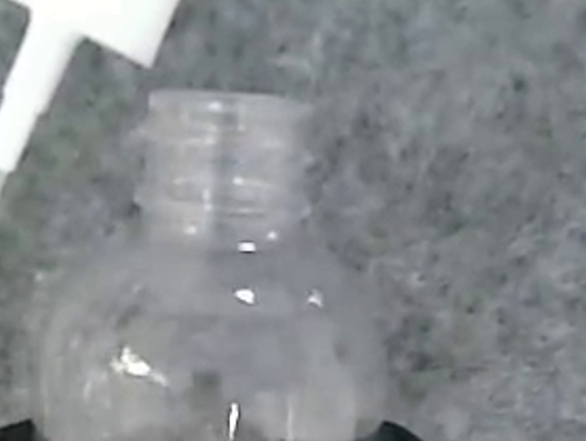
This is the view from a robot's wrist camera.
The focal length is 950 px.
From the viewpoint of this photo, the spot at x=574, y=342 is 138 mm away.
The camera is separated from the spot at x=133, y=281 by 117 mm.
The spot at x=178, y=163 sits 121 mm from the camera.
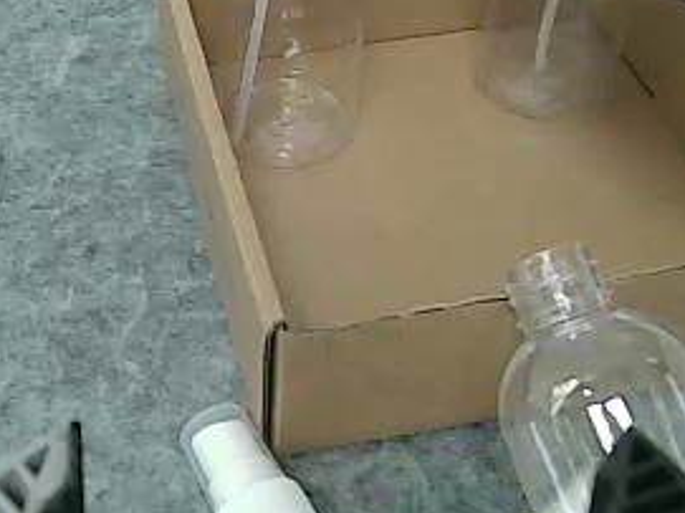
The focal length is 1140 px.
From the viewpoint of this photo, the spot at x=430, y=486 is 286 mm away.
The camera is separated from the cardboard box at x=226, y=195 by 292 mm.
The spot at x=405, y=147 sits 380 mm from the camera.
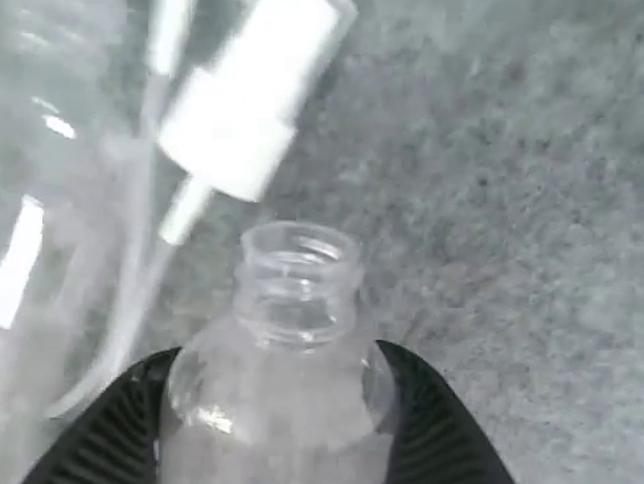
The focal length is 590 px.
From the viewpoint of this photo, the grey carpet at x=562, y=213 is 140 mm away.
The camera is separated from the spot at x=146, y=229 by 137 mm.
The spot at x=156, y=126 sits 128 mm from the camera.
